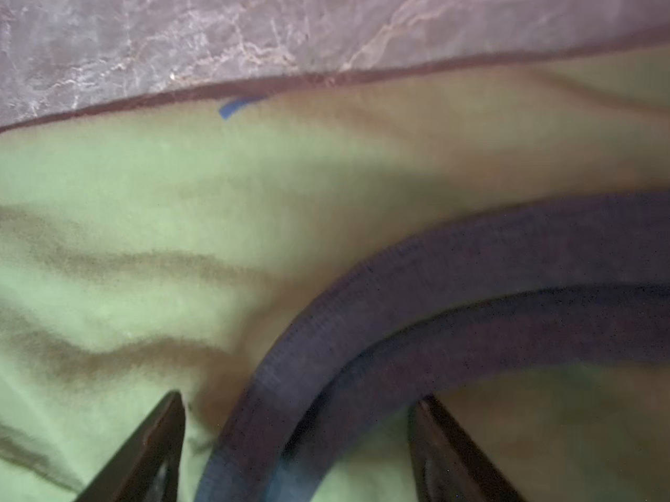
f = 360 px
Operator: Report the distance the green cloth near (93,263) lies ahead of the fingertips along the gripper's heading.
Robot: Around 4.8 centimetres.
Operator: Which way should the end effector shift to line up with the green cloth, left or right?
Robot: Left.
Operator: Vertical offset of the green cloth w.r.t. gripper axis, end-effector frame.
Robot: Up: 1.2 centimetres.
